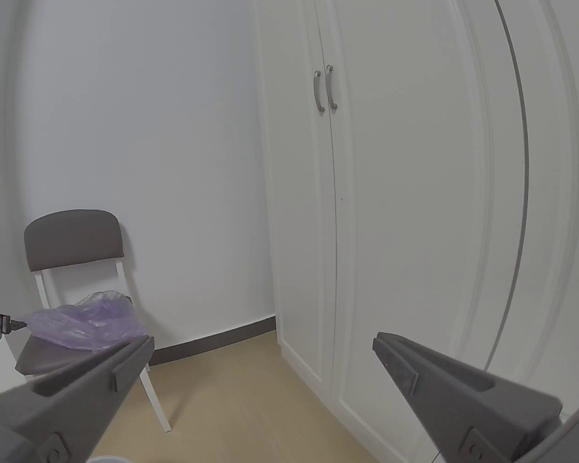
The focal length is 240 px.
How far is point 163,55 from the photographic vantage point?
77.5 centimetres

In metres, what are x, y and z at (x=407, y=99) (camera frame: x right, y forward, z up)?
(0.213, 0.368, 0.229)

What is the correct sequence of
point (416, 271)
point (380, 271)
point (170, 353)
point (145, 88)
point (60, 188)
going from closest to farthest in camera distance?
1. point (416, 271)
2. point (380, 271)
3. point (60, 188)
4. point (145, 88)
5. point (170, 353)

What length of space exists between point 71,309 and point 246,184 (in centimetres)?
87.2

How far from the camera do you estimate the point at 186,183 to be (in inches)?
36.99

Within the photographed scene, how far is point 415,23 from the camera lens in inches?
11.83

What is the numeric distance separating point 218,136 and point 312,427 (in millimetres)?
1220

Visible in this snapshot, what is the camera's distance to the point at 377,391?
0.545 m

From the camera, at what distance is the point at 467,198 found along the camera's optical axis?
0.321m

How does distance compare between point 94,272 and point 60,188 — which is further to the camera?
point 94,272

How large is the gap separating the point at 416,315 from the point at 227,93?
1086mm

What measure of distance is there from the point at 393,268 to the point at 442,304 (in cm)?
12.2

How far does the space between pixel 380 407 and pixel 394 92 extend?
734 millimetres

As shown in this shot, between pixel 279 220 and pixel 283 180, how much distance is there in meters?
0.149

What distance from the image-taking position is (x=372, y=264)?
522 mm

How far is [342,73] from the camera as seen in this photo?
1.545 feet

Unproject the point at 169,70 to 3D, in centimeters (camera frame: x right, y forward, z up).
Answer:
(-49.3, 80.6, 68.4)

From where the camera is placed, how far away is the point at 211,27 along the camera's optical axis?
0.850 metres

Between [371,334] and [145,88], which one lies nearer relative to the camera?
[371,334]

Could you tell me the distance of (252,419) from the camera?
750 mm

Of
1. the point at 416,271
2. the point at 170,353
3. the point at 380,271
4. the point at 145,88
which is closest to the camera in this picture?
the point at 416,271

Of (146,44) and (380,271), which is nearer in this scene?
(380,271)

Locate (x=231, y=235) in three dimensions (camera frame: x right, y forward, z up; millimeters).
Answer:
(-271, 1093, -20)
